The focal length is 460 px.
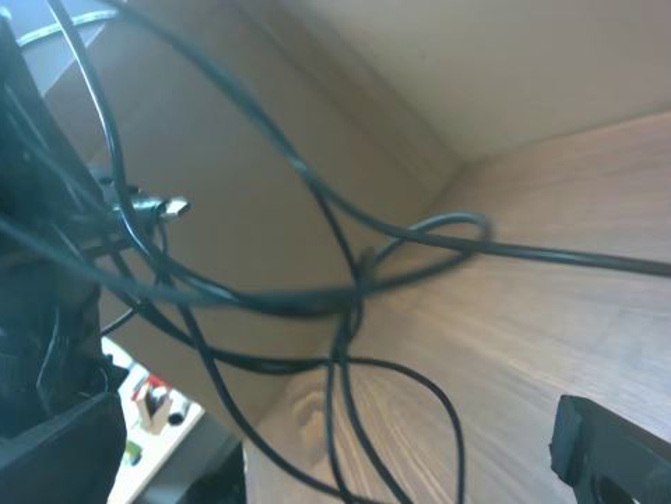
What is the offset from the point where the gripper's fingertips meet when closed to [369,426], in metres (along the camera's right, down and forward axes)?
(0.045, 0.201, 0.518)

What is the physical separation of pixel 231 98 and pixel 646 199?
75.4 cm

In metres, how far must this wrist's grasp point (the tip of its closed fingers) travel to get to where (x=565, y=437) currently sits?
0.05

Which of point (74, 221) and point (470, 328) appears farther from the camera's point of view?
point (470, 328)

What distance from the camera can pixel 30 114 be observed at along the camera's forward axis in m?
0.17

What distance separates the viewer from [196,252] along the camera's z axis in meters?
0.94

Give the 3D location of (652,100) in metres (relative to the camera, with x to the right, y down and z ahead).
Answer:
(0.403, -0.193, 0.561)

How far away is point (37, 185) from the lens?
0.18 meters

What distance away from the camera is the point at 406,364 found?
0.65m

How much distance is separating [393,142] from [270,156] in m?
0.27

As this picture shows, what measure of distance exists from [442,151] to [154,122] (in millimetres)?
608

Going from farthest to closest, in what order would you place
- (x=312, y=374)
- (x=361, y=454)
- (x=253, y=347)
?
1. (x=253, y=347)
2. (x=312, y=374)
3. (x=361, y=454)

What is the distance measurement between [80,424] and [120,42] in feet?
3.30

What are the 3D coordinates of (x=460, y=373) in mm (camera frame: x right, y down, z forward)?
(149, 144, 534)

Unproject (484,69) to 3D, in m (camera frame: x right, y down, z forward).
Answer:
(0.242, -0.296, 0.727)

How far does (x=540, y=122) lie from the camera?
2.422 ft

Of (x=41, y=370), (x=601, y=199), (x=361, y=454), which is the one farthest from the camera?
(x=361, y=454)

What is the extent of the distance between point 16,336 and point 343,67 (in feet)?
2.87

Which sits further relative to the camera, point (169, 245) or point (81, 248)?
point (169, 245)

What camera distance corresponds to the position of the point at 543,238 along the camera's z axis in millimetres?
582

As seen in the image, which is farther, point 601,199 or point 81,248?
point 601,199

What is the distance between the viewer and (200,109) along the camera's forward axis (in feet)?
3.04

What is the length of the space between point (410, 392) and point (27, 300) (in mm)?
480

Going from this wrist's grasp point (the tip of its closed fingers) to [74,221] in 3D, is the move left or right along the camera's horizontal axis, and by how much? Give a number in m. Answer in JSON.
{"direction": "left", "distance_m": 0.114}

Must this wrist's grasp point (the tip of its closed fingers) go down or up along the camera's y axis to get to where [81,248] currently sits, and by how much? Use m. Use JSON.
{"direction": "up", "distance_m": 0.036}

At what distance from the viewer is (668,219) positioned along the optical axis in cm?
43.3

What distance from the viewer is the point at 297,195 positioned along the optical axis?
963 mm
